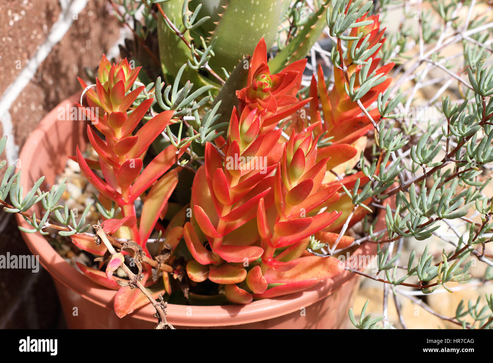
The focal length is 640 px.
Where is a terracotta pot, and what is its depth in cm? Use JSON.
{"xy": [100, 299], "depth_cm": 37.6}
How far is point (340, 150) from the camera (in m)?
0.375
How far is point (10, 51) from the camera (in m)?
0.449
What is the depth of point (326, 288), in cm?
38.9
